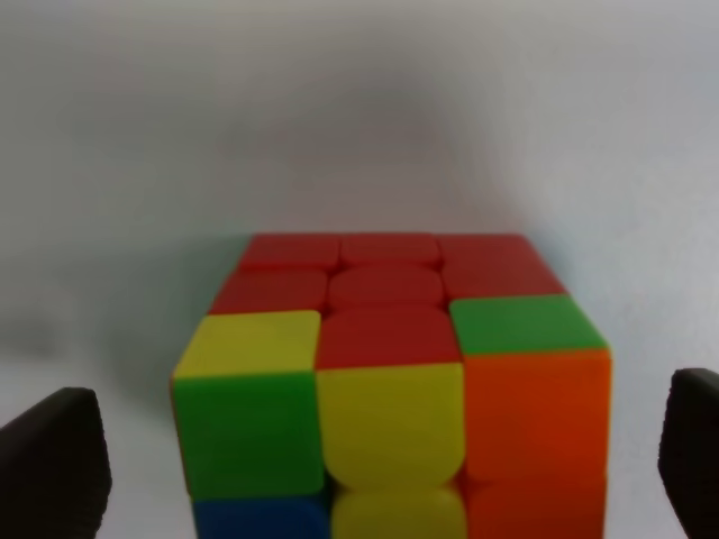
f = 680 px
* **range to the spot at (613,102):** 128 mm
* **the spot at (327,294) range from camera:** 106 mm
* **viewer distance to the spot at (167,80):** 124 mm
